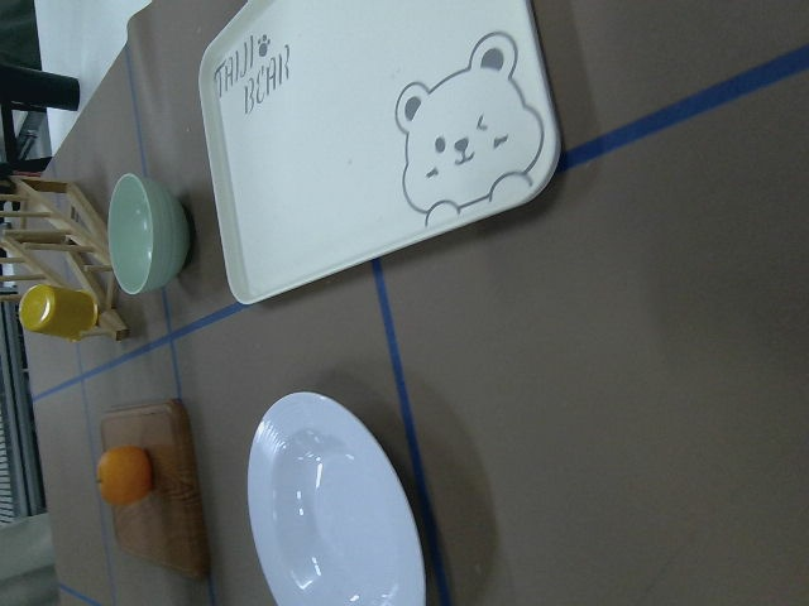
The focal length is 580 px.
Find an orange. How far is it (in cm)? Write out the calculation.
Pixel: (124, 466)
Edge pixels: (125, 446), (125, 504)
Apparent size = 504 - 446 = 58 px
Physical size ≈ 7.1 cm
Distance = focal length × physical size / apparent size = 580 × 7.1 / 58 = 71.0 cm
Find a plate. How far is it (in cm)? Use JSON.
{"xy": [335, 537], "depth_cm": 48.0}
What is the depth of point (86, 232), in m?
0.823
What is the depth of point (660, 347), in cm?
29.2
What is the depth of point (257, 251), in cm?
55.8
